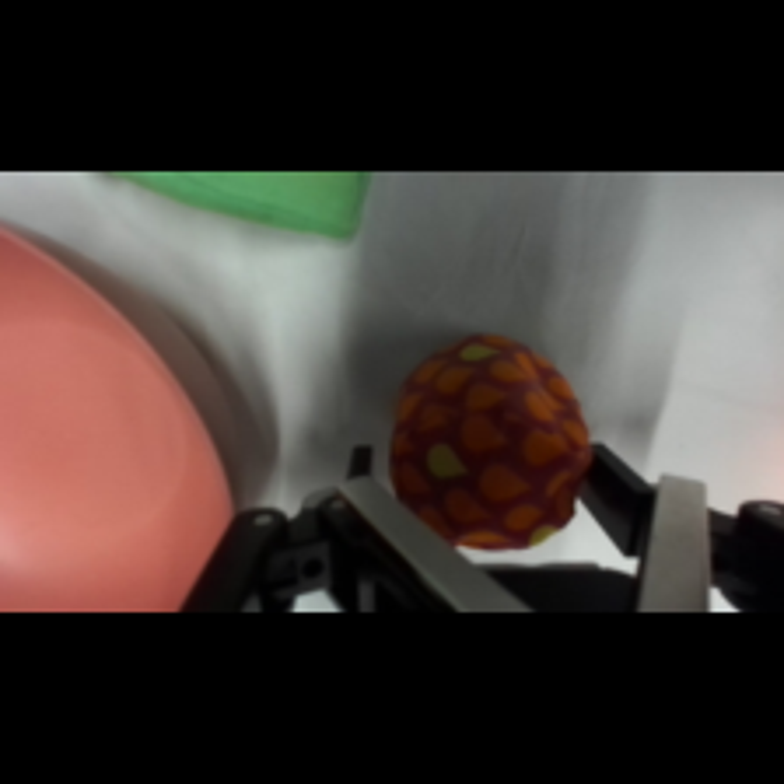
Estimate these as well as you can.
Answer: to be horizontally centred in the photo, the pinkish-red bowl located at (96, 456) moves right.
If the pinkish-red bowl located at (96, 456) were picked up and set down at the red ball, it would have traveled across the image to the right.
